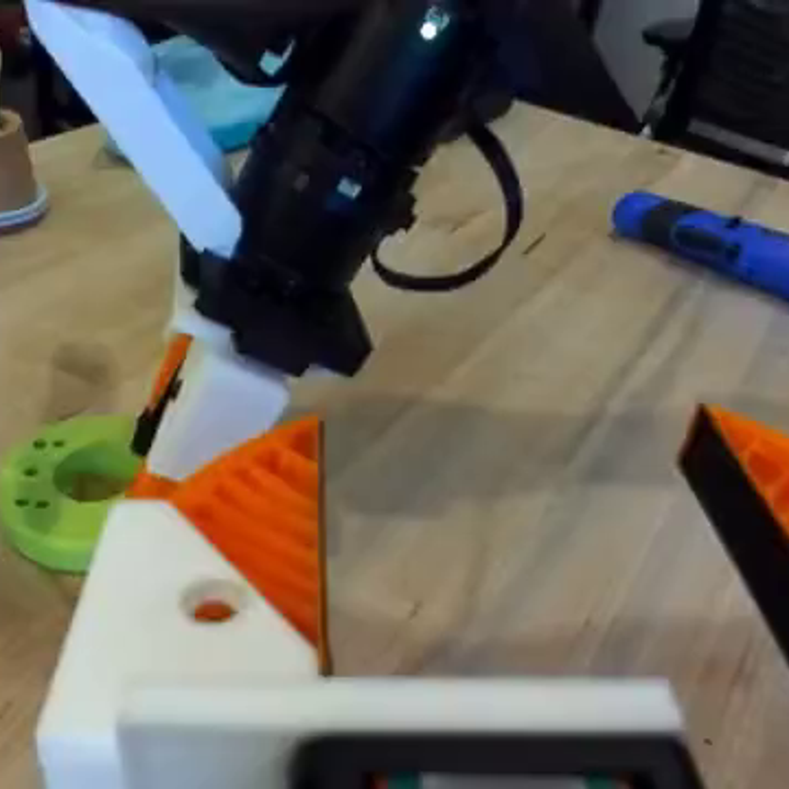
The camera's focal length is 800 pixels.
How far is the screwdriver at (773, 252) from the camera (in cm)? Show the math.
Real span ≈ 4.3 cm
Opposite edges: (762, 288), (780, 232)
Span in the image = √((780 − 762)² + (288 − 232)²) = 59 px
Distance = focal length × real span / span in the image = 800 × 4.3 / 59 = 58.3 cm
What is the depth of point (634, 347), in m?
0.535
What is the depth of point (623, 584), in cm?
37.3
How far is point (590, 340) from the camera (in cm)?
53.7
